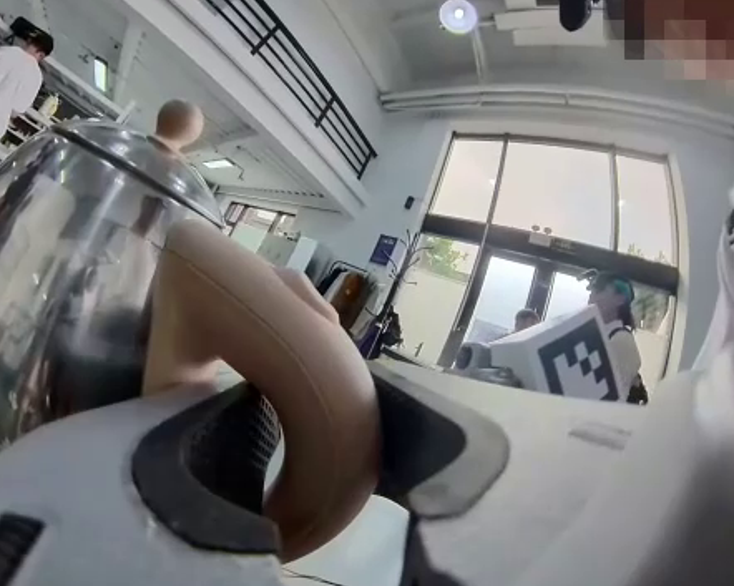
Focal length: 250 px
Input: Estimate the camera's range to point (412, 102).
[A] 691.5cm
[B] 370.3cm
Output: [B]
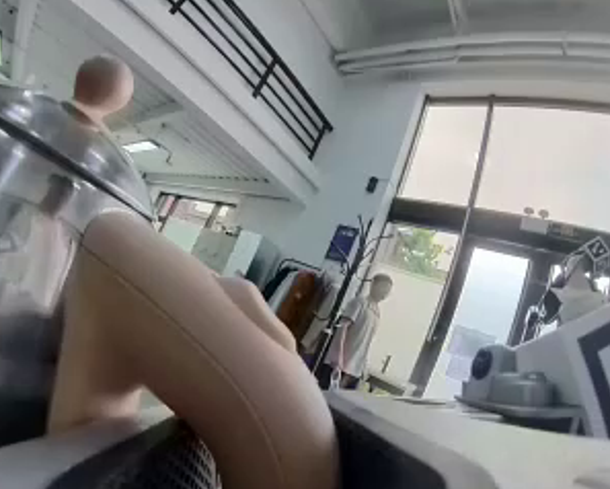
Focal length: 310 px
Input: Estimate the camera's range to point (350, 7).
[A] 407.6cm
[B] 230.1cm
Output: [A]
